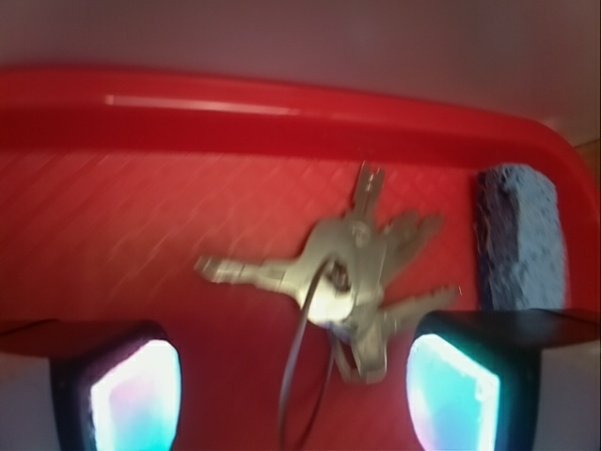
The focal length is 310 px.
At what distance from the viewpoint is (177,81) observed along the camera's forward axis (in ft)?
0.312

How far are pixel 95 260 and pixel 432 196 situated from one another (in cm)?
13.2

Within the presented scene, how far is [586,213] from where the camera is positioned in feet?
0.454

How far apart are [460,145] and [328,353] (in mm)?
101

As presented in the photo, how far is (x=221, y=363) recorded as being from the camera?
101 millimetres

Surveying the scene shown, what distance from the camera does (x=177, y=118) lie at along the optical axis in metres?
0.097

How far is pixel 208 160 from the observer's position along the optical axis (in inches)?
4.29

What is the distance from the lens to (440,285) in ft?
0.419

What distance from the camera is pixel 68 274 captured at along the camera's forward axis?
0.303 feet

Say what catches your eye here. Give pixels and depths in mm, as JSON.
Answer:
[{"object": "silver keys", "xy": [353, 267], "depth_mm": 114}, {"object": "red tray", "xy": [141, 235], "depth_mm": 100}]

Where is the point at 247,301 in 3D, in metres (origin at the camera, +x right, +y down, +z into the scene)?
(-0.013, 0.024, 0.107)

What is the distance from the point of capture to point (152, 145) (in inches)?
4.09

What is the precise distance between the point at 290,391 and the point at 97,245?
0.080m

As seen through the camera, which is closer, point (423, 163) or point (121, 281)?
point (121, 281)

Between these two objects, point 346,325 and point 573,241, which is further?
point 573,241

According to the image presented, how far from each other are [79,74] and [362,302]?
0.119m

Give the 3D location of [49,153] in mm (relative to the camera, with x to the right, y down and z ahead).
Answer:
(-77, -25, 96)
